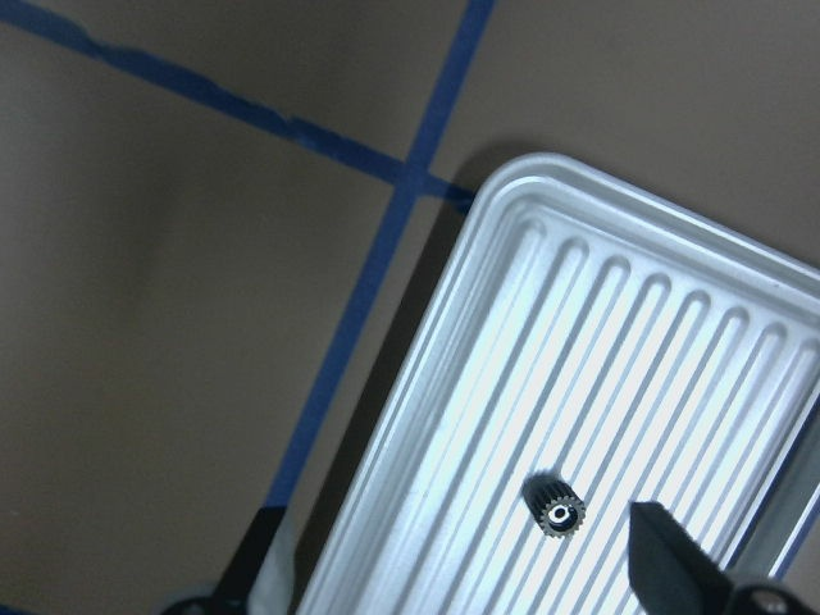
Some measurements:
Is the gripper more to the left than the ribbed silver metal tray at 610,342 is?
Yes
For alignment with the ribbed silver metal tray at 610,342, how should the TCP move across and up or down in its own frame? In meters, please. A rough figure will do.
To center the ribbed silver metal tray at 610,342 on the tool axis, the gripper moves 0.07m to the right and 0.03m up.
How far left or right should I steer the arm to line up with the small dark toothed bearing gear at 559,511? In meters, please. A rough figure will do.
0.05m to the right, more or less.
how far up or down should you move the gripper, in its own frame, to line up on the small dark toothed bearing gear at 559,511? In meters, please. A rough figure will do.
The up/down offset of the small dark toothed bearing gear at 559,511 from the tool axis, in the gripper frame, is 0.04m down.
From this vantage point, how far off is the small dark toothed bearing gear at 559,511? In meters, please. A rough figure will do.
The camera is 0.26m from the small dark toothed bearing gear at 559,511.
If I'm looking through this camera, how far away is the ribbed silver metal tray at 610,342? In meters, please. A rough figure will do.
Somewhere near 0.26m.
